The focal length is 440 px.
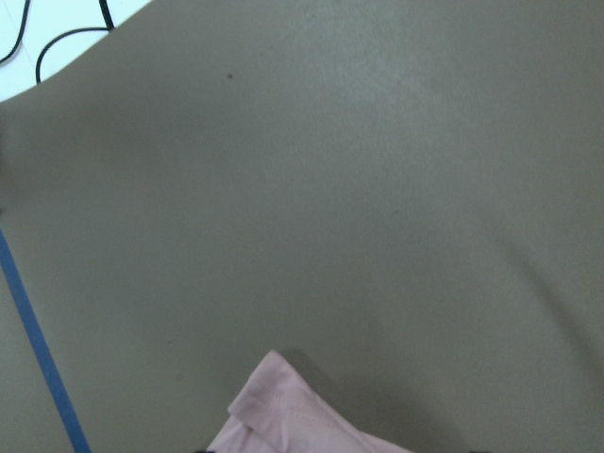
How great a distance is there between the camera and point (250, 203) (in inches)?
9.93

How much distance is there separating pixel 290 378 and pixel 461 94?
17.7cm

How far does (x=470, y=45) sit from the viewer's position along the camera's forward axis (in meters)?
0.235

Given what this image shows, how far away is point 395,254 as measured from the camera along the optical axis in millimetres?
230

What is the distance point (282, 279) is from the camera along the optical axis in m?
0.242

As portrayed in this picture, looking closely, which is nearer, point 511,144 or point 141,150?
point 511,144

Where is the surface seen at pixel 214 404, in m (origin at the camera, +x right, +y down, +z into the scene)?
(-0.049, 0.099, 0.241)

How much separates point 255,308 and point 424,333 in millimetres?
91

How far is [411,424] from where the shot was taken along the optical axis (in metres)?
0.217

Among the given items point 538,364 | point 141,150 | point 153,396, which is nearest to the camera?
point 538,364

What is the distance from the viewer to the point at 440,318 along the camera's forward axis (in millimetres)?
221

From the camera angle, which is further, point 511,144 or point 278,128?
point 278,128

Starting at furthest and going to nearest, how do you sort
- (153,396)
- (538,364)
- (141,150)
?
(141,150) → (153,396) → (538,364)

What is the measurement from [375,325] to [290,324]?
4.6 cm

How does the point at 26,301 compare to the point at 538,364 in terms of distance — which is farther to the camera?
the point at 26,301

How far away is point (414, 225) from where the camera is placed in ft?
0.754

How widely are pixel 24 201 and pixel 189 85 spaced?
135 millimetres

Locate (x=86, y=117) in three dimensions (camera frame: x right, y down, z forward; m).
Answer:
(-0.142, -0.070, 0.285)

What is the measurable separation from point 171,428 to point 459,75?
0.251 metres

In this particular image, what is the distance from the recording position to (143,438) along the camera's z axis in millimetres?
248

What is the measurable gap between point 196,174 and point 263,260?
6.8 centimetres

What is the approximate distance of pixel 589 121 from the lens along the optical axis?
0.710 ft

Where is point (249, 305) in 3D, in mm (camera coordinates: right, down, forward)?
(-30, 45, 244)
